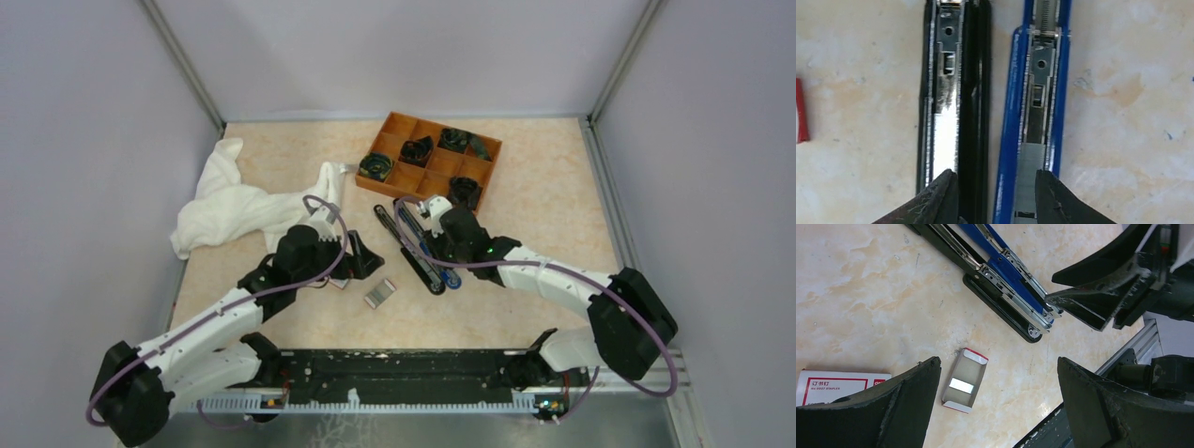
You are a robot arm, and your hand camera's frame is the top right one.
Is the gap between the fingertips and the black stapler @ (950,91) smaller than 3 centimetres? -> No
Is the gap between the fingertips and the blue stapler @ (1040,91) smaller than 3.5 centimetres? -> No
